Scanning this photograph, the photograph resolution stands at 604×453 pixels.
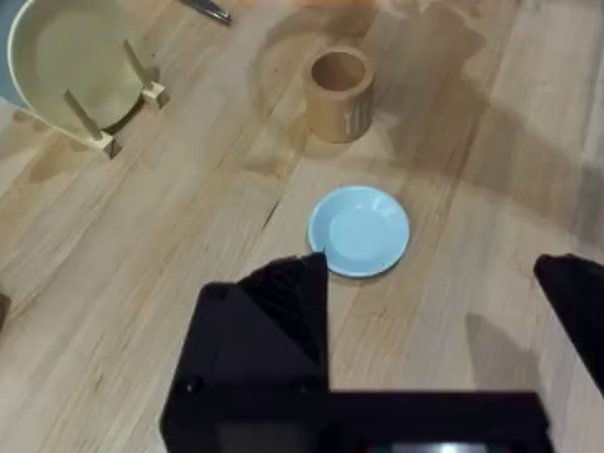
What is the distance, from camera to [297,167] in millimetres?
400

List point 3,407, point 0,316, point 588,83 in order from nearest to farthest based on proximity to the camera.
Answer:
point 3,407
point 0,316
point 588,83

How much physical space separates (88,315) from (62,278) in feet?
0.13

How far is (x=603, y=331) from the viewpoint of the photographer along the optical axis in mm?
125

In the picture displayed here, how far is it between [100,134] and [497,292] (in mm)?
354

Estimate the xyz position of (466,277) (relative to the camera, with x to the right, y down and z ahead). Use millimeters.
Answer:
(125, 39, 341)

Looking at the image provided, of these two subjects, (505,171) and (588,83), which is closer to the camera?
(505,171)

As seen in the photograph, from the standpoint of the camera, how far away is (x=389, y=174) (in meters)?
0.39

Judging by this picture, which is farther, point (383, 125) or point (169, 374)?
point (383, 125)

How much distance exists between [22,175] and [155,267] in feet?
0.53

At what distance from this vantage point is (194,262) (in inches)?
14.44

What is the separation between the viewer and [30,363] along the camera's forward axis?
13.43 inches

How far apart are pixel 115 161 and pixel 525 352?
369 millimetres

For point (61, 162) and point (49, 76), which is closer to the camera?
point (49, 76)

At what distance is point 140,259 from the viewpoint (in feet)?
1.22

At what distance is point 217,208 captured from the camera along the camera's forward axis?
15.26 inches

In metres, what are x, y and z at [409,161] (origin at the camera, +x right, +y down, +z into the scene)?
(0.093, -0.056, 0.393)

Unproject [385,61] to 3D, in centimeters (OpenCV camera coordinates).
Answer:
(8.3, -16.3, 44.9)

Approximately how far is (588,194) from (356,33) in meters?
0.27

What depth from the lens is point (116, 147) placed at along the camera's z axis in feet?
1.40

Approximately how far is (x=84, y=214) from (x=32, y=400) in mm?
148

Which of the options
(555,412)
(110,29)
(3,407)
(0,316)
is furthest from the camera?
(110,29)

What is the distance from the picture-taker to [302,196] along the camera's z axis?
1.265ft
